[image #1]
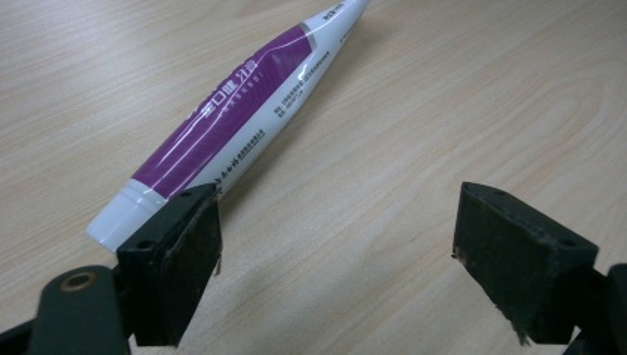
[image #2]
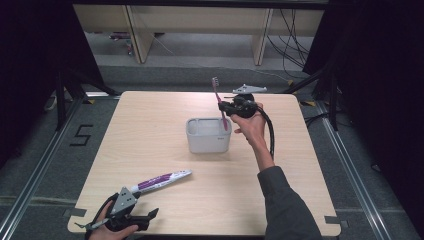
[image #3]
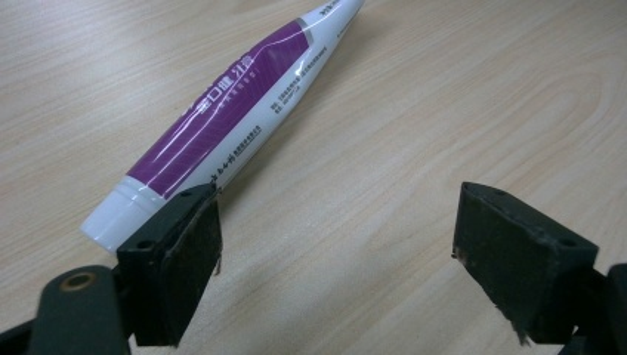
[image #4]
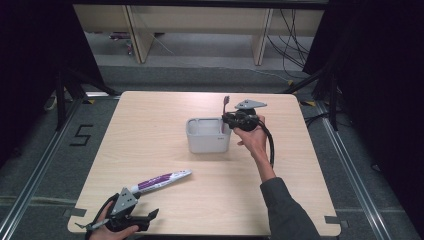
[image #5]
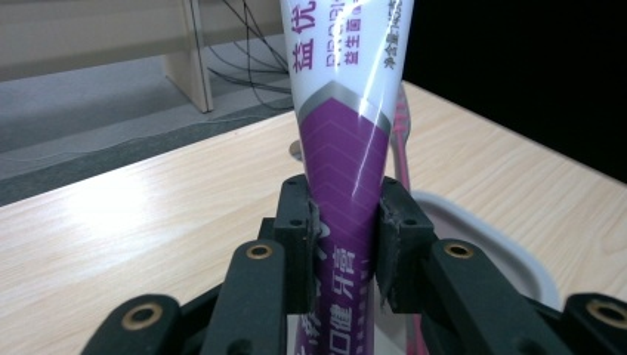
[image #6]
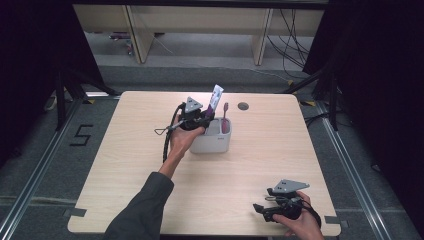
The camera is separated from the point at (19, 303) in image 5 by 214 millimeters.
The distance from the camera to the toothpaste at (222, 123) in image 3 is 127 millimeters.
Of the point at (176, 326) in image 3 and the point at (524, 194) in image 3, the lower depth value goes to the point at (176, 326) in image 3.
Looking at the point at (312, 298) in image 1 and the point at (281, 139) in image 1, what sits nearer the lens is the point at (312, 298) in image 1.
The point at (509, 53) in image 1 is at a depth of 199 millimeters.
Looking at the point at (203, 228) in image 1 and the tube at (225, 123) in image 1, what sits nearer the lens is the point at (203, 228) in image 1.
